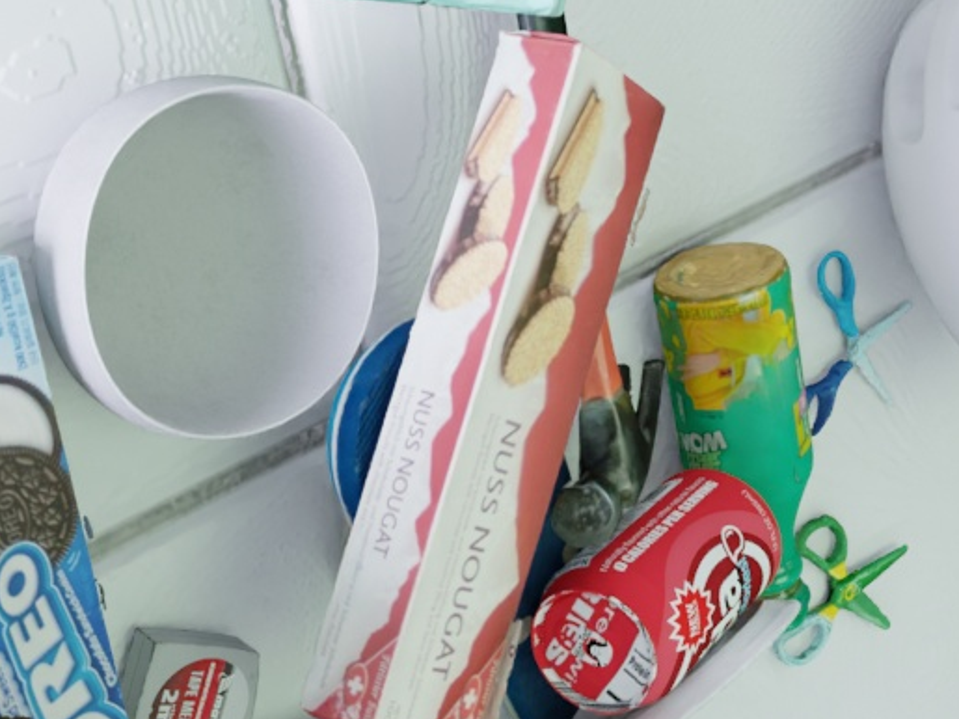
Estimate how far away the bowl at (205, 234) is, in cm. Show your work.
Opposite edges: (205, 76), (205, 439)
True size ≈ 13.6 cm
Size in pixels = 439 - 76 = 363 px
Focal length ≈ 1710 px
Distance = focal length * true size / size in pixels = 1710 * 13.6 / 363 = 64.1 cm
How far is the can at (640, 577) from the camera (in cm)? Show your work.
Opposite edges: (555, 691), (756, 492)
True size ≈ 13.5 cm
Size in pixels = sqrt((756 - 555)^2 + (691 - 492)^2) = 283 px
Distance = focal length * true size / size in pixels = 1710 * 13.5 / 283 = 81.6 cm
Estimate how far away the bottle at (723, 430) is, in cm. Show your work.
Opposite edges: (716, 244), (768, 595)
True size ≈ 18.4 cm
Size in pixels = sqrt((768 - 716)^2 + (595 - 244)^2) = 355 px
Distance = focal length * true size / size in pixels = 1710 * 18.4 / 355 = 88.6 cm
